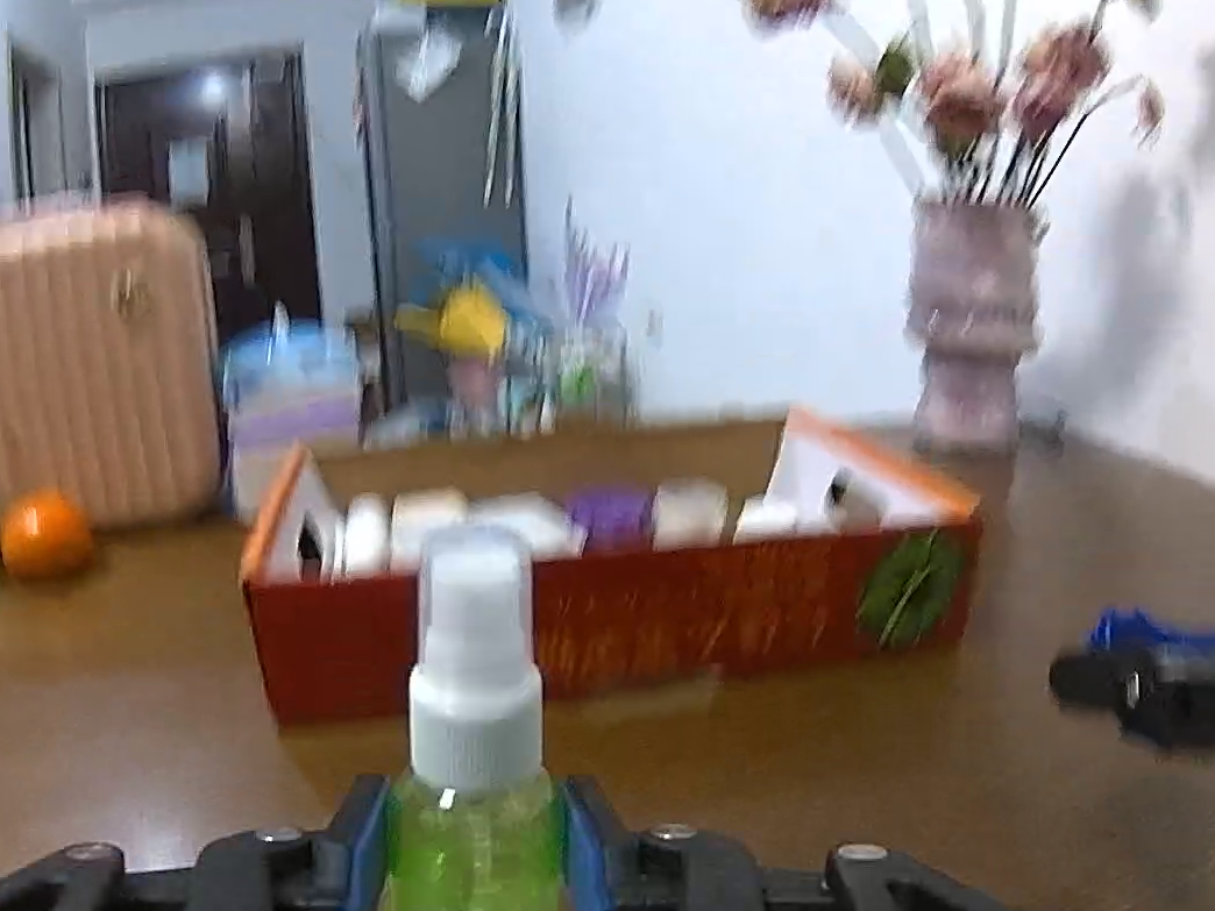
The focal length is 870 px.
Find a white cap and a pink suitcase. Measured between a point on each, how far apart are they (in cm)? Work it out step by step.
White cap: at (473, 681), depth: about 12.5 cm
Pink suitcase: at (72, 329), depth: about 54.9 cm
Offset across the image: about 34.7 cm
Depth offset = 54.9 - 12.5 = 42.4 cm
Total distance = sqrt(offset across the image^2 + depth offset^2) = sqrt(34.7^2 + 42.4^2) = 54.8 cm
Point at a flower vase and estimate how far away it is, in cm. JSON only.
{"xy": [978, 250], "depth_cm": 65.0}
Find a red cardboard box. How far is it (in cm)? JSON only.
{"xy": [809, 597], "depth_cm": 35.8}
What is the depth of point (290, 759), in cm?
34.0
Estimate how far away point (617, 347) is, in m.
2.255
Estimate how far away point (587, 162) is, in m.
2.316
